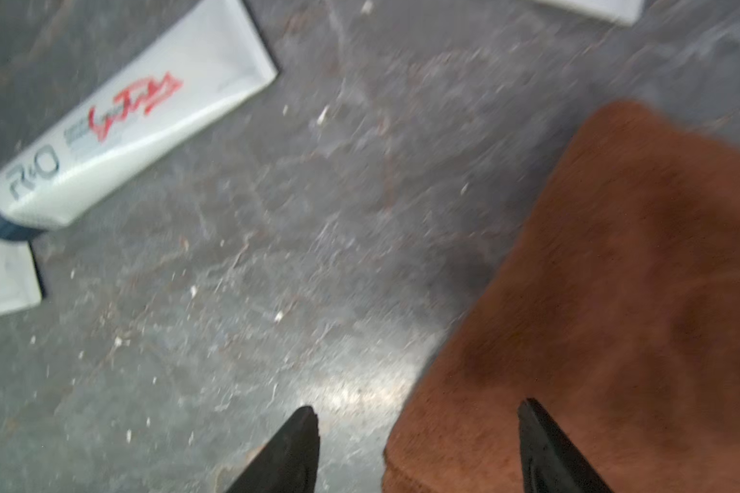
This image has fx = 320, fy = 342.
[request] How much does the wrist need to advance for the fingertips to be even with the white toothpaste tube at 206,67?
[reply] approx. 11.3 centimetres
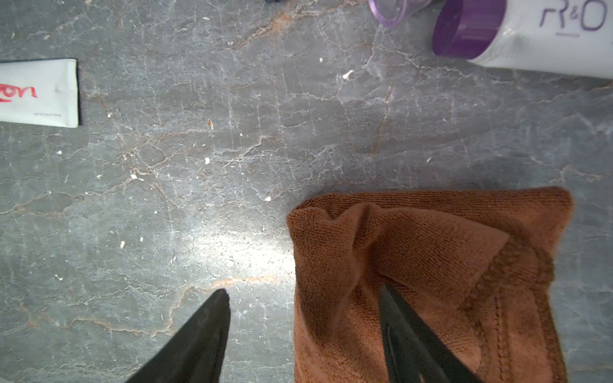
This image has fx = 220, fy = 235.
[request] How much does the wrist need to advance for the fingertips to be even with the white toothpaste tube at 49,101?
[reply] approx. 11.4 centimetres
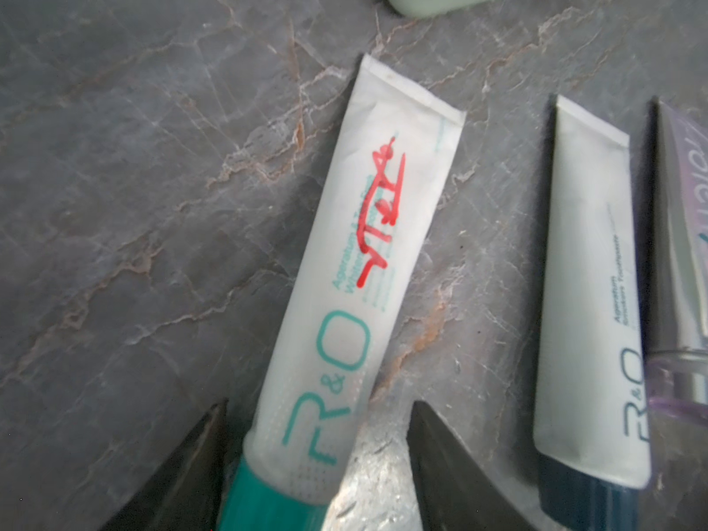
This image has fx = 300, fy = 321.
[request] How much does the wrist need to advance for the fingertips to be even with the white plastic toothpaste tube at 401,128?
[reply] approx. 5.5 centimetres
